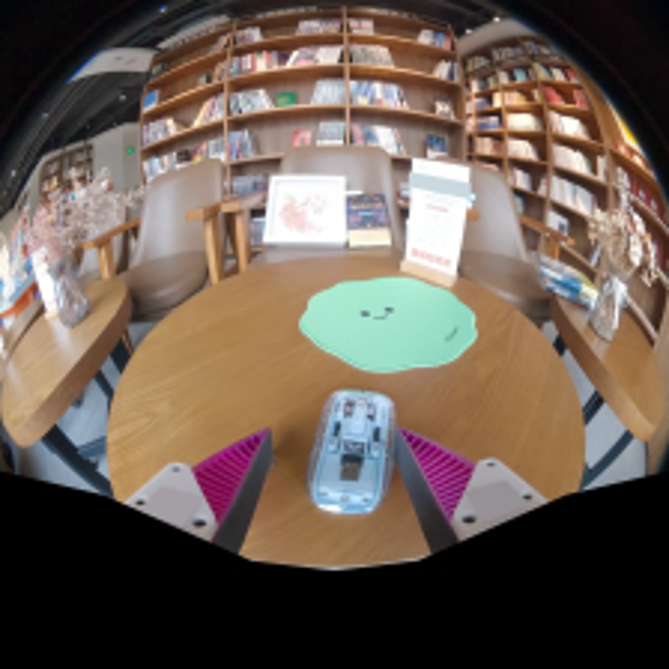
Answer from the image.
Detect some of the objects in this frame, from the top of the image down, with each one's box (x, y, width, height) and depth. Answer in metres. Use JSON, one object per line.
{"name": "dark book", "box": [361, 125, 18, 21], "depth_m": 1.437}
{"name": "dark book", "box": [427, 134, 21, 24], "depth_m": 1.531}
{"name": "brown leather chair", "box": [251, 146, 152, 120], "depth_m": 0.917}
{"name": "brown leather chair", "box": [119, 158, 105, 165], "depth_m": 0.847}
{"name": "brown leather chair", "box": [439, 158, 111, 168], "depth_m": 0.933}
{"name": "white framed picture", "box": [263, 173, 83, 75], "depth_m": 0.889}
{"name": "dark book", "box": [346, 194, 45, 54], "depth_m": 0.890}
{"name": "green mat", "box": [299, 278, 179, 95], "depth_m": 0.337}

